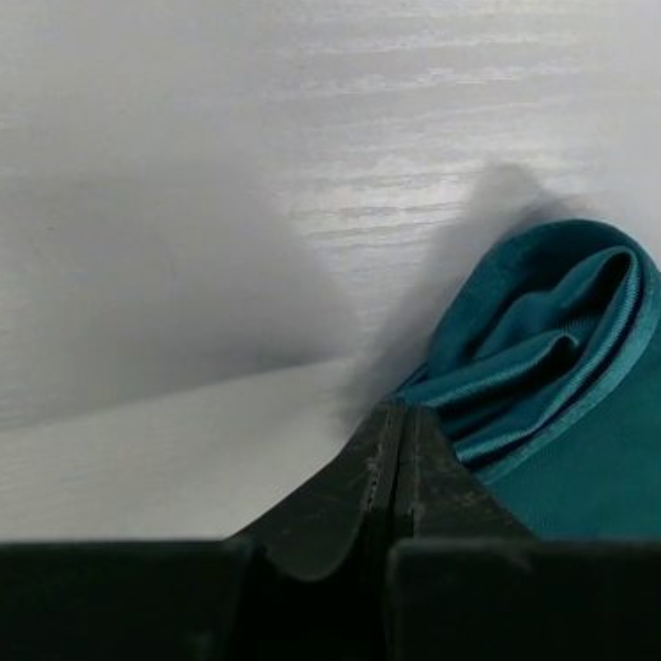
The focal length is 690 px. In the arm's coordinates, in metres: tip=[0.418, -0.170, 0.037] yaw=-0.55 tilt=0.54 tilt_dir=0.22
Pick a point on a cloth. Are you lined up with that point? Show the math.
Cloth: at (575, 377)
Spot straight below the gripper: (371, 363)
Gap right in the image ≈ 0.035 m
Gap up in the image ≈ 0.005 m, ignoring height (the point only appears below the landing spot because of the viewpoint)
Image right, in the arm's axes = (cos(yaw), sin(yaw)) = (cos(-0.55), sin(-0.55)) = (0.853, -0.523)
Image up, in the arm's axes = (-sin(yaw), cos(yaw)) = (0.523, 0.853)
Move = gap right * image right + gap up * image up = 0.035 * (0.853, -0.523) + 0.005 * (0.523, 0.853) = (0.032, -0.014) m
Target = tip + move = (0.418, -0.170) + (0.032, -0.014) = (0.450, -0.184) m
Distance to move = sqrt(0.032^2 + (-0.014)^2) = 0.035 m
Lined up (within 0.02 m)? 0.035 >= 0.02, so no
